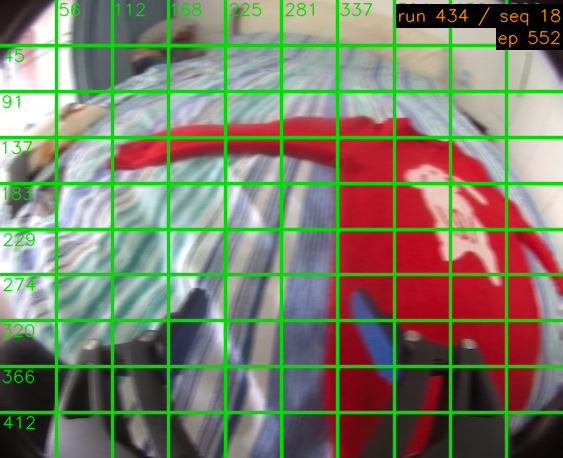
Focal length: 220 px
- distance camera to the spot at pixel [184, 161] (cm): 23
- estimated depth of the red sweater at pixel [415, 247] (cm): 17
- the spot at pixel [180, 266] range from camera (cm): 15
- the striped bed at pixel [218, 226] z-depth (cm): 17
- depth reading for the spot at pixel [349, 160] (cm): 24
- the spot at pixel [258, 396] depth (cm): 10
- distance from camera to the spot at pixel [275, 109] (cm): 35
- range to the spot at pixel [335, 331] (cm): 13
